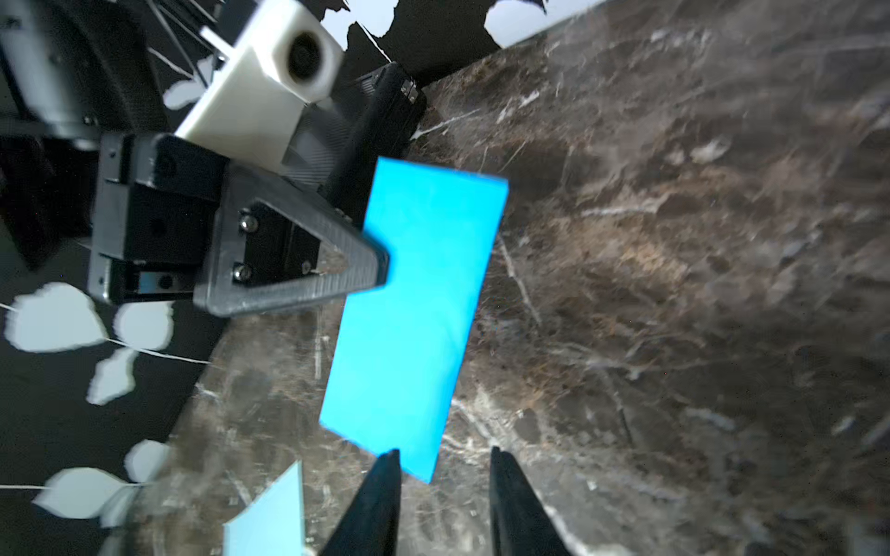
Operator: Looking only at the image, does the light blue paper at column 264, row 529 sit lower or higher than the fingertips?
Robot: Lower
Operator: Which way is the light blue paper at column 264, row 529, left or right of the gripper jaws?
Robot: Left
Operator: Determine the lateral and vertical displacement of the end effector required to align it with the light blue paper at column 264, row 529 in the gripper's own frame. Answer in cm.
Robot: Left 16.4 cm, then down 22.8 cm
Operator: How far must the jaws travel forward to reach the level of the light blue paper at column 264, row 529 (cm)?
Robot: 9.9 cm
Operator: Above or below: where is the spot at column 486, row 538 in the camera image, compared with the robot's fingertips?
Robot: Below
